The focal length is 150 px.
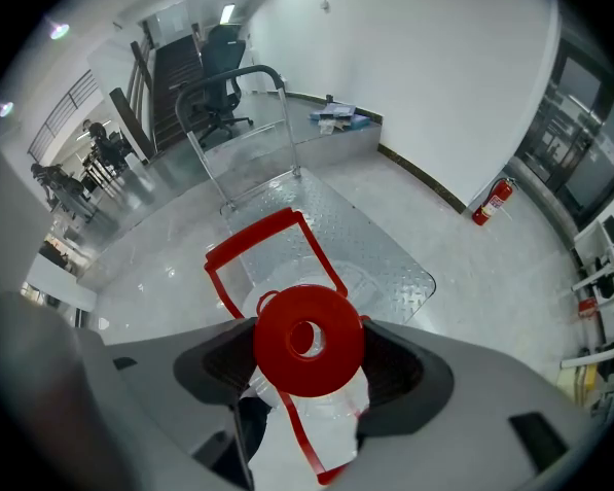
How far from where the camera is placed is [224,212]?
0.881m

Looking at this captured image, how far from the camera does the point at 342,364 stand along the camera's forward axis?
6.7 centimetres

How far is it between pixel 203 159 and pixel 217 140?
1.131m

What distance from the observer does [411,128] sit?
963 mm

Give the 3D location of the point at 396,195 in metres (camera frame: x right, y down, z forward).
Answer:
(0.689, -0.391, 1.064)

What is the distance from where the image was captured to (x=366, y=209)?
3.294ft

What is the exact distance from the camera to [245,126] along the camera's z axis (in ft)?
4.908

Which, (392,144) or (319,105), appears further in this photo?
(319,105)

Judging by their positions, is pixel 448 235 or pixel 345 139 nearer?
pixel 448 235

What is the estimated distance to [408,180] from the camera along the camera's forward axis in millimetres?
1150

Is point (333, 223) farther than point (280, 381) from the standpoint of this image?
Yes

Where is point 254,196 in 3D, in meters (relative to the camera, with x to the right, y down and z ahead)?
(-0.322, -0.300, 0.904)

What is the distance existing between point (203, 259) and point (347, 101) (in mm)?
2125

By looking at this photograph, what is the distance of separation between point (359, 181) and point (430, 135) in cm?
70.8

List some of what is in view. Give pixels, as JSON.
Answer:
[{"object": "red cap", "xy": [307, 338]}, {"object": "red carry handle", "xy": [251, 238]}]

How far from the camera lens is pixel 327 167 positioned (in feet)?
4.226

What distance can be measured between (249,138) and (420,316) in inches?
48.73

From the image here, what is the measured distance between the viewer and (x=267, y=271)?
2.118 ft
